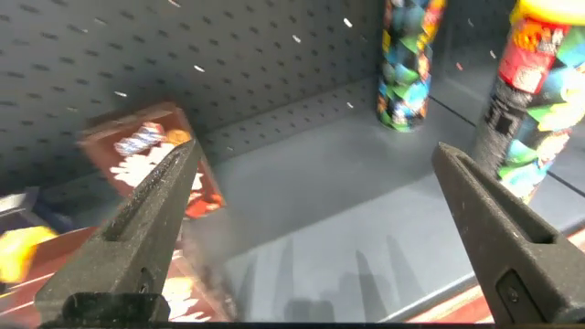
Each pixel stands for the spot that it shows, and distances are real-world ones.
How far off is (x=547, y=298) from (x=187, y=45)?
362 millimetres

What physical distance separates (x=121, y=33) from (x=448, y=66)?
19.09 inches

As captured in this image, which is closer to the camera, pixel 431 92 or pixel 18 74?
pixel 18 74

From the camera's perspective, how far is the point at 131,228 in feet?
0.259

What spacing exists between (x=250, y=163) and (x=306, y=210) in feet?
0.403

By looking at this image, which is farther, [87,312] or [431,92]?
[431,92]

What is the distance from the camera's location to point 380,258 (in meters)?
0.302

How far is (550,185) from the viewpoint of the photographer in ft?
1.113

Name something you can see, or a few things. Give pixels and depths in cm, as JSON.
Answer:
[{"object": "brown box", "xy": [150, 150], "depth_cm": 29.0}]

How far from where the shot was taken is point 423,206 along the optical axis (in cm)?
34.0

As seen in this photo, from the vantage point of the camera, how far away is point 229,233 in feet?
1.145

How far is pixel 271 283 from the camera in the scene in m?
0.297

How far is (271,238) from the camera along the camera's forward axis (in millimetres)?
337

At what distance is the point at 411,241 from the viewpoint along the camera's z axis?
0.310 meters

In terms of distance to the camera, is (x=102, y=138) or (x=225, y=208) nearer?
(x=102, y=138)

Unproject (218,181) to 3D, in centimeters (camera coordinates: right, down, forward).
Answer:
(-10.2, 1.7, 41.7)

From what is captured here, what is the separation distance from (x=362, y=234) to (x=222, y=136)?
230mm

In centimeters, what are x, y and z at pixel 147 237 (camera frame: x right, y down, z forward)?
(-3.7, 1.7, 7.7)
